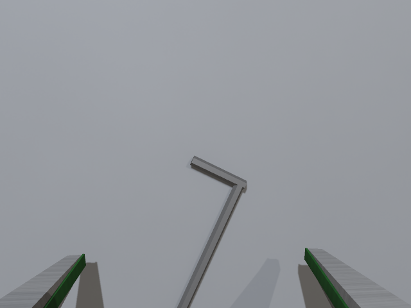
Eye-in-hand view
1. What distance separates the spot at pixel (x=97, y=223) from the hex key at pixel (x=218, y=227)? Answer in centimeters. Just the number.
5.2
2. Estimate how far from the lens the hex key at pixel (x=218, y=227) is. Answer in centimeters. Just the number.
11.4
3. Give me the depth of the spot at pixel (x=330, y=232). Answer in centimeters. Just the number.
12.4
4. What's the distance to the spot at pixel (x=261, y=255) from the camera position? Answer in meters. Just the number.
0.120
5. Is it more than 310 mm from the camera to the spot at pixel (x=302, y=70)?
No.
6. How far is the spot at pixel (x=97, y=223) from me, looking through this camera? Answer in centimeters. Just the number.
11.1
